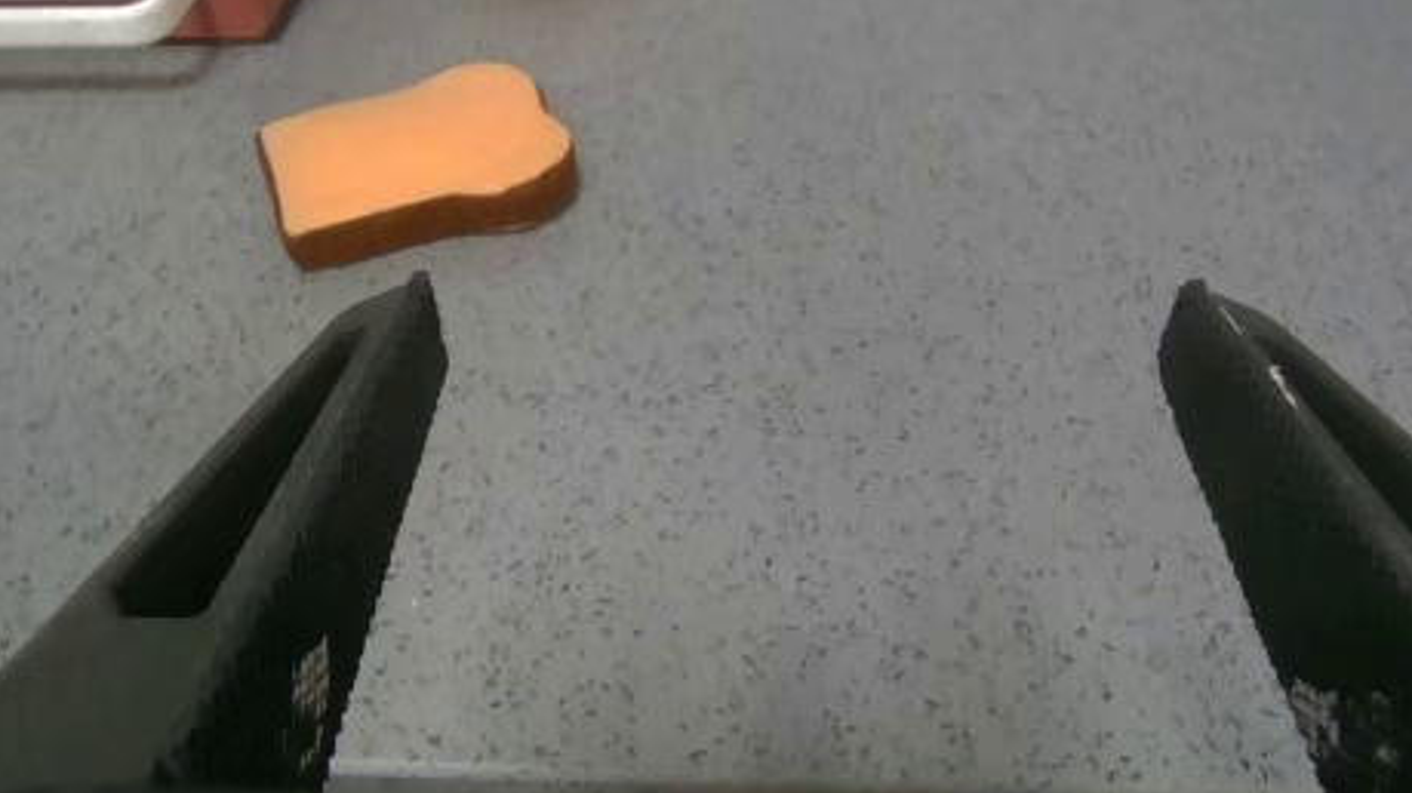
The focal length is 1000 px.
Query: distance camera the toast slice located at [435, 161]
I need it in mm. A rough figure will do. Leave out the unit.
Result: 392
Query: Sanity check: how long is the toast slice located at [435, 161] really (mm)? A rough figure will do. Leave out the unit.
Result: 114
